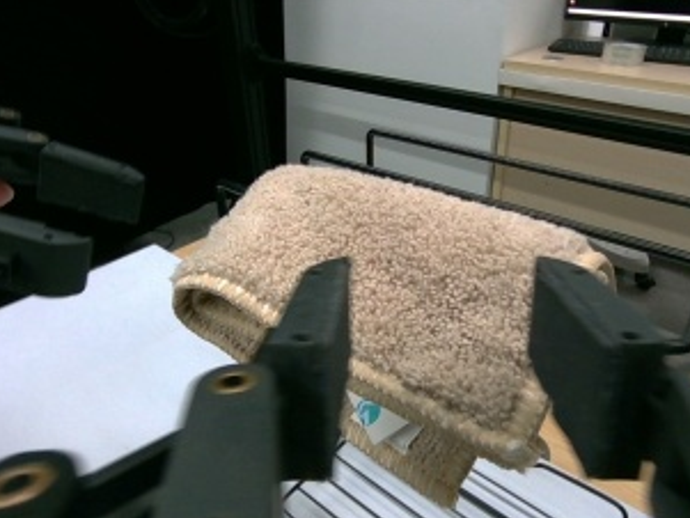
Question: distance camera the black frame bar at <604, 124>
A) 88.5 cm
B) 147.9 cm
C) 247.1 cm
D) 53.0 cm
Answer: A

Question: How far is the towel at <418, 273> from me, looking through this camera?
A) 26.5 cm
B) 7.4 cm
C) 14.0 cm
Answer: C

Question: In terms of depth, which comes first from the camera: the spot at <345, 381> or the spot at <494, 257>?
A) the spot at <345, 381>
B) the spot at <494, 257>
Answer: A

